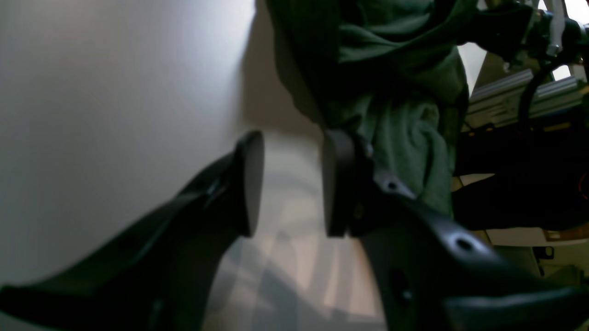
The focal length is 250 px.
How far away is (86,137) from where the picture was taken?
0.111m

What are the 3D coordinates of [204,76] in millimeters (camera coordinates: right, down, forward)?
(-57, -55, 149)

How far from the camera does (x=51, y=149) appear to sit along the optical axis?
0.103m

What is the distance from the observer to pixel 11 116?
0.318 ft

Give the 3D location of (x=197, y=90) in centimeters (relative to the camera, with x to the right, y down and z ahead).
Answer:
(-5.9, -4.5, 14.5)

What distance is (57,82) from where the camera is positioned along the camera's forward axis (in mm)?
108

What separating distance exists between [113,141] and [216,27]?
0.097m

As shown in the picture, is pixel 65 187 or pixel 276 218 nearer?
pixel 65 187

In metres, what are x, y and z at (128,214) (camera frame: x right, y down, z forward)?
(-0.079, 0.021, 0.114)

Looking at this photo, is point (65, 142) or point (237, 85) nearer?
point (65, 142)

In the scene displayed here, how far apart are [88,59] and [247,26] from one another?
99 millimetres

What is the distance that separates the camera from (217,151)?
5.72 inches

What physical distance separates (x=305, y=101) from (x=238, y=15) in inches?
2.94

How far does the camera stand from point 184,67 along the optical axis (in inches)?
5.62

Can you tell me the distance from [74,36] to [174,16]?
0.169 feet

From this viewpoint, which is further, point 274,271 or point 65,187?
point 274,271

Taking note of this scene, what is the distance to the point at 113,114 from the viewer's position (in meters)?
0.118

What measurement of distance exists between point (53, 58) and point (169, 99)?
0.048m

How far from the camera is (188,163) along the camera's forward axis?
0.134 m

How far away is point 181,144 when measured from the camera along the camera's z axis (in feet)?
0.438

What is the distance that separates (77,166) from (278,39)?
0.152 metres
